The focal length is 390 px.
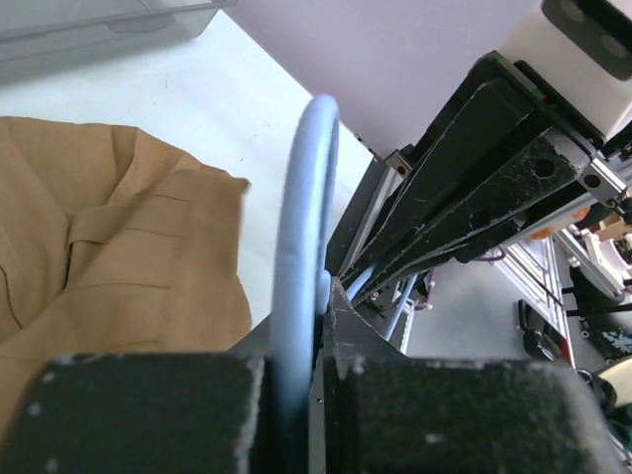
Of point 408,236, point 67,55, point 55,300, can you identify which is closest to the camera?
point 408,236

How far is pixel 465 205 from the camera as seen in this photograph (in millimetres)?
174

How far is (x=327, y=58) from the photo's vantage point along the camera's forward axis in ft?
2.44

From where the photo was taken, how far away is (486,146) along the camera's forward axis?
164 mm

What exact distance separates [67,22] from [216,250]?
0.26 meters

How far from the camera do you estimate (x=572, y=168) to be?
149mm

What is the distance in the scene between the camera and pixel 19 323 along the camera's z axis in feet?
0.84

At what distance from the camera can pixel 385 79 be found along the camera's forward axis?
0.73m

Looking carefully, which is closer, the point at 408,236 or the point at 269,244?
the point at 408,236

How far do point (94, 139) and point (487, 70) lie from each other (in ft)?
1.26

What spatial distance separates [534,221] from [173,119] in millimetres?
436

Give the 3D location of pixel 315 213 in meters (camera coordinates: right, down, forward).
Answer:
(0.000, -0.005, 0.074)

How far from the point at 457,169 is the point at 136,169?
34.0cm

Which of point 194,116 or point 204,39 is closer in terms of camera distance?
point 194,116

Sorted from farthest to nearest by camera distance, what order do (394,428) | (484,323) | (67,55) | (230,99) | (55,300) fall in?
1. (484,323)
2. (230,99)
3. (67,55)
4. (55,300)
5. (394,428)

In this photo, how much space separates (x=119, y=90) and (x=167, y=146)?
0.09 m

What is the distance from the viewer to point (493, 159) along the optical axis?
16.9 cm

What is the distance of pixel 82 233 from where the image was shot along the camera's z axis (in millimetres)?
295

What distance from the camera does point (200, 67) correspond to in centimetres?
57.0

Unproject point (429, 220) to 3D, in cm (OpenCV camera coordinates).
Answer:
(5.5, -0.8, 18.8)

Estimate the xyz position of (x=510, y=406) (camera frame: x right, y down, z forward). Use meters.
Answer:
(0.016, 0.014, 0.032)

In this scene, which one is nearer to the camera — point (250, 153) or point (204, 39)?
point (250, 153)

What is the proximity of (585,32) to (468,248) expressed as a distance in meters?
0.11
